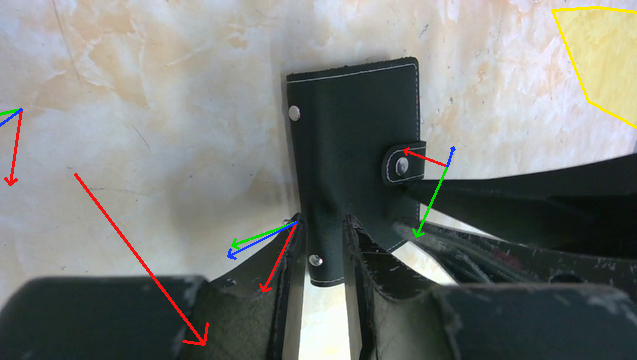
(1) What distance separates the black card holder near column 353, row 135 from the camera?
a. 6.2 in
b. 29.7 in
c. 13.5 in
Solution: a
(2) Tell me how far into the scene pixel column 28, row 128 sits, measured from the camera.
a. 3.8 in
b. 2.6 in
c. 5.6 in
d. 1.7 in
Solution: a
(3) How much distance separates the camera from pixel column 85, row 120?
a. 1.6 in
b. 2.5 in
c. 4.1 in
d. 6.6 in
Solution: c
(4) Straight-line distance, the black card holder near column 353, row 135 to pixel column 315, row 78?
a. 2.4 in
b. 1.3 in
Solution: b
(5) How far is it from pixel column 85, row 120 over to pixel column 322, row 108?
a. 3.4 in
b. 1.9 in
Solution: a
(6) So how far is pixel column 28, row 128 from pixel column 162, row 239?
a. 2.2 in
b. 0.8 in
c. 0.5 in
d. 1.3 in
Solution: a
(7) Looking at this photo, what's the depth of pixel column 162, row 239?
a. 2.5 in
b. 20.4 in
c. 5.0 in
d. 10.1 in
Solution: c
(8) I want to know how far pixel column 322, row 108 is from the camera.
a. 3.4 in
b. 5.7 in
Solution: b
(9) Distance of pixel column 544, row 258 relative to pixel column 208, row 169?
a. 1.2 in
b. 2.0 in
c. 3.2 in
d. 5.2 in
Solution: d
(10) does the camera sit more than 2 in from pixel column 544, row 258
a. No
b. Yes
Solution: b
